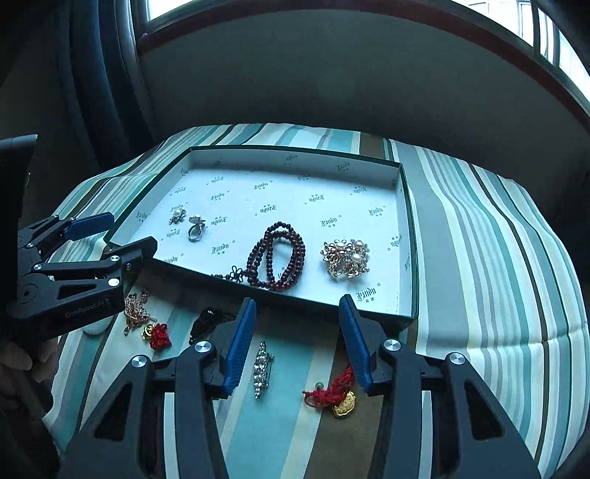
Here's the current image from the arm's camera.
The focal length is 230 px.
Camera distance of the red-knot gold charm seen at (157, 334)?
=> Approx. 6.1in
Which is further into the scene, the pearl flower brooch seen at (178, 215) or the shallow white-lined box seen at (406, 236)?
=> The pearl flower brooch
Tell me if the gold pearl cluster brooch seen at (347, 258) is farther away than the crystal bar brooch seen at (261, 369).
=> Yes
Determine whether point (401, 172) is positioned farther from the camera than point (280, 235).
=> Yes
